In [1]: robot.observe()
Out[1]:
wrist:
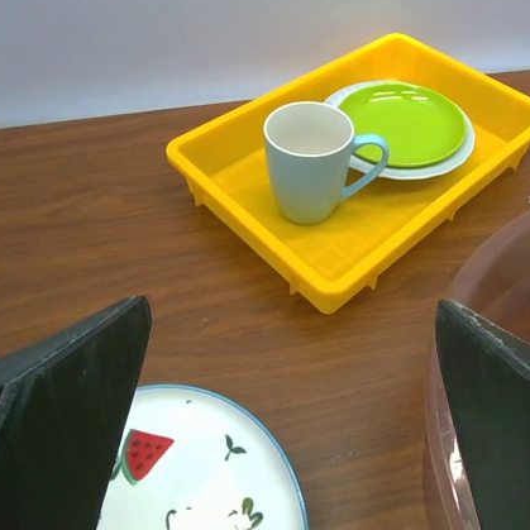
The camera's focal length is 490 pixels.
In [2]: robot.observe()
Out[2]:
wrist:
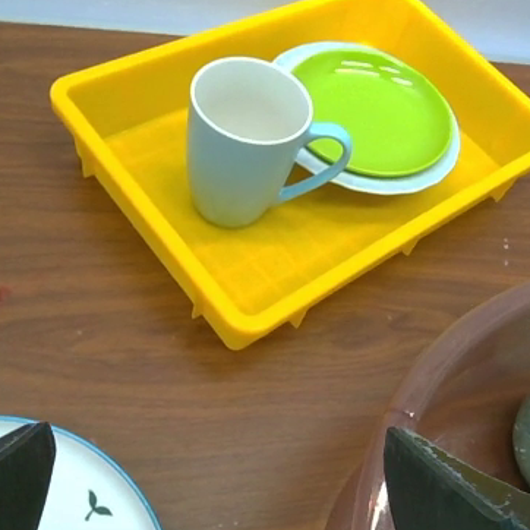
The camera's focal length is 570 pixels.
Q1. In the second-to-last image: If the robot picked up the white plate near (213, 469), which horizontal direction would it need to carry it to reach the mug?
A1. right

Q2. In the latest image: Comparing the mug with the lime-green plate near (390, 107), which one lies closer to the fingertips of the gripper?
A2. mug

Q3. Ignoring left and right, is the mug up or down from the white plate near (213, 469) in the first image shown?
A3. up

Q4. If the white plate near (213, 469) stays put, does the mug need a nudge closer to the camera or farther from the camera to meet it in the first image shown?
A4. closer

